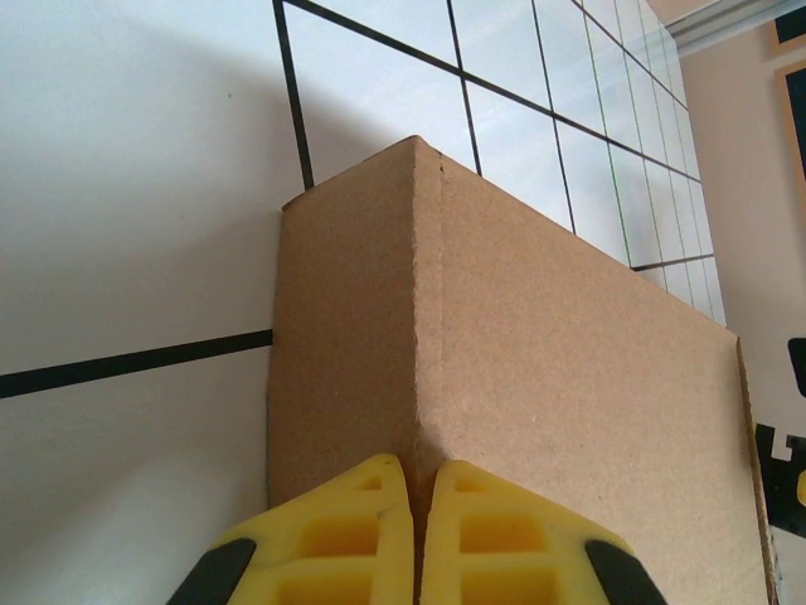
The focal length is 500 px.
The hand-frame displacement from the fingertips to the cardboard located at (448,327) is 0.9 centimeters right, 2.2 centimeters up and 2.2 centimeters forward.
